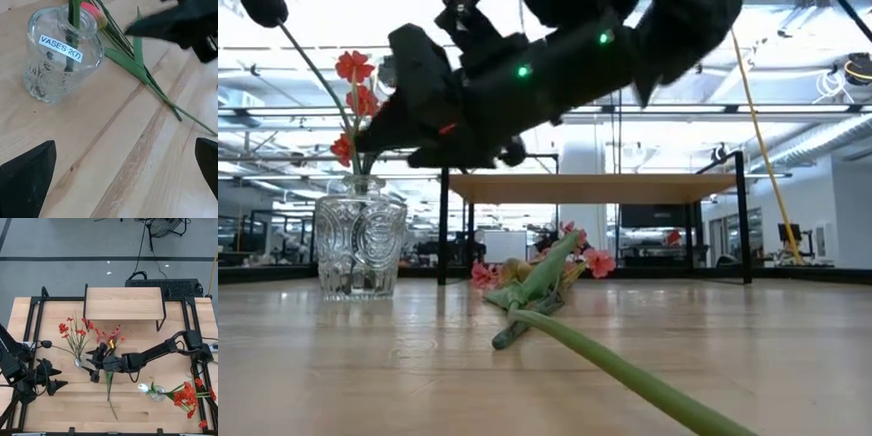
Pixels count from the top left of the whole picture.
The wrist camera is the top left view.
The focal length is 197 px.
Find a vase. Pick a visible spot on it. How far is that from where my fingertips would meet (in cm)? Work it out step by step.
Where the fingertips would meet: at (124, 145), depth ≈ 11.0 cm
Vase: at (59, 57), depth ≈ 15.6 cm
Forward = object depth − fingertip depth = 15.6 − 11.0 = 4.6 cm
Right of the fingertips ≈ -4.7 cm
Down from the fingertips ≈ -6.2 cm
Straight-line distance = √(forward² + right² + down²) = √(4.6² + (-4.7)² + (-6.2)²) = 9.0 cm
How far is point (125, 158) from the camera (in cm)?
24.3
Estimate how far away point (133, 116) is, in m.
0.28
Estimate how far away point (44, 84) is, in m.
0.19
